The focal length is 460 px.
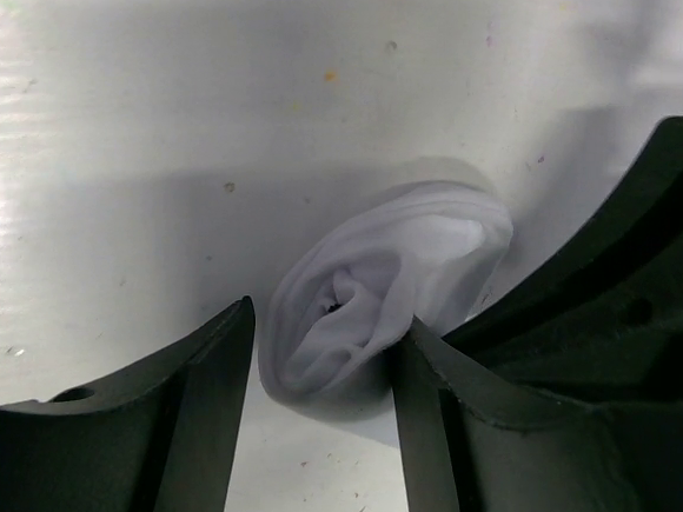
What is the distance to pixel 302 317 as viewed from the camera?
153 millimetres

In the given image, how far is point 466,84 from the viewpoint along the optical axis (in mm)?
152

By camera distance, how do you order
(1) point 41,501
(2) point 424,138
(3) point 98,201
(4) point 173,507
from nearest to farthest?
(1) point 41,501, (4) point 173,507, (3) point 98,201, (2) point 424,138

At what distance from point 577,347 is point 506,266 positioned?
0.240 ft

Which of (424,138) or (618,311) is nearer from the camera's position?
(618,311)

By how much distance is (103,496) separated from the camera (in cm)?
6.1

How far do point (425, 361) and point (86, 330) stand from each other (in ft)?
0.322

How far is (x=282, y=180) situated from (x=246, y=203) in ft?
0.041

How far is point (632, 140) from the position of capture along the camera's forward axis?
198mm

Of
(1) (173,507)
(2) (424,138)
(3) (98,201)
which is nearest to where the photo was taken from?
(1) (173,507)

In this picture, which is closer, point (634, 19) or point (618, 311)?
point (618, 311)

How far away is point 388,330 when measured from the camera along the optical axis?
0.450ft

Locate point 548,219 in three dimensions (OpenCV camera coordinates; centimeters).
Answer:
(8.8, -1.6, 19.6)

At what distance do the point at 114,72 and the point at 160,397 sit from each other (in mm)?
79

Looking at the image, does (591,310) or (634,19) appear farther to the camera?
(634,19)

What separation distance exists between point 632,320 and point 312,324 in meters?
0.091

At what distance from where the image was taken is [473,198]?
164mm

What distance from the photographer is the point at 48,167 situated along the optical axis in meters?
0.111

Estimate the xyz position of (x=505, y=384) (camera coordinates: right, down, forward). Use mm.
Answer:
(30, 24, 84)

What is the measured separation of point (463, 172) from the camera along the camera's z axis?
166 mm

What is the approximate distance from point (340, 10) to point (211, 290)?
9.0cm

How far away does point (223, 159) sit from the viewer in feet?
0.422

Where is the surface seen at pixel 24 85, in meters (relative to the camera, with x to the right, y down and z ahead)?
(-0.072, -0.039, 0.103)
